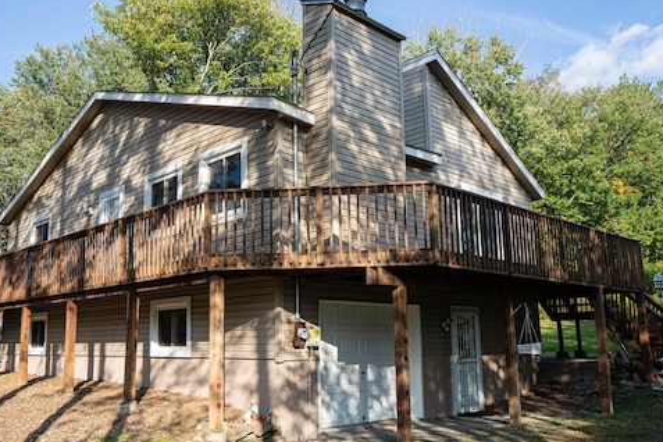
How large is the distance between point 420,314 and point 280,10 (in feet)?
91.6

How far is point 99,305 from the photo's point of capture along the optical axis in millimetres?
14771

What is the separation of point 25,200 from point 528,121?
2188 centimetres

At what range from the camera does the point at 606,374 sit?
1236 centimetres

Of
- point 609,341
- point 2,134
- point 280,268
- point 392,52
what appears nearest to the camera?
point 280,268

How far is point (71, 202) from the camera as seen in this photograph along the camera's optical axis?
656 inches

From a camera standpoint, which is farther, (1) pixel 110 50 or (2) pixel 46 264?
(1) pixel 110 50

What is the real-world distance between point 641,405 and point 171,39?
26.0 m

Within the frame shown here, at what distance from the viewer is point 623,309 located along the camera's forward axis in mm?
16187

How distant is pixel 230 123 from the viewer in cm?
1171

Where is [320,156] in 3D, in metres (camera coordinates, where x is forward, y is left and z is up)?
(11.10, 0.23, 1.25)

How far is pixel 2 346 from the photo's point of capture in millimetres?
18972

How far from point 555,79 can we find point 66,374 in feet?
118

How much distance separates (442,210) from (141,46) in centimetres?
2604

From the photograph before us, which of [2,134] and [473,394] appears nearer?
[473,394]

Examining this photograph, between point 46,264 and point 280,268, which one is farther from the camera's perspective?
point 46,264

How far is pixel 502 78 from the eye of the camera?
1155 inches

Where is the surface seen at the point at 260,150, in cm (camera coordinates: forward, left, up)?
(1103, 138, 136)

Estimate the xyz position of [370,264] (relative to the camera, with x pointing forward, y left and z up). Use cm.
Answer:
(870, -58, -66)

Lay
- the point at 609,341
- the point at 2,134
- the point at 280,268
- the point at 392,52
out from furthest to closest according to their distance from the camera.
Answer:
the point at 2,134 > the point at 609,341 > the point at 392,52 > the point at 280,268

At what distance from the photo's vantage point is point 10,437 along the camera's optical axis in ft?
30.5

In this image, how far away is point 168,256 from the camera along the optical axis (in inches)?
383

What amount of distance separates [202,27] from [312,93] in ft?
74.9
